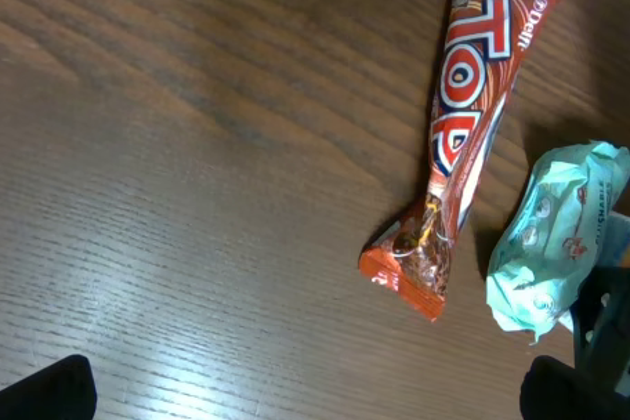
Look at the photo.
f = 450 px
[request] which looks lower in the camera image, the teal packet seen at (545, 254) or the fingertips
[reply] the fingertips
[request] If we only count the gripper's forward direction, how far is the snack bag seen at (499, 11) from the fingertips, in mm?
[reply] approximately 167 mm
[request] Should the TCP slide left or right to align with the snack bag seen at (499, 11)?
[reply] right
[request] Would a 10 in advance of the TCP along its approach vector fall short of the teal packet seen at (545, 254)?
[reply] no
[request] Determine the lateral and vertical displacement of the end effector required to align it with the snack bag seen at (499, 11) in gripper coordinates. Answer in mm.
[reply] 92 mm right and 69 mm up
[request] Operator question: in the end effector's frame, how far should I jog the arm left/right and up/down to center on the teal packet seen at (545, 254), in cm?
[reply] 13.0 cm right and 5.1 cm down
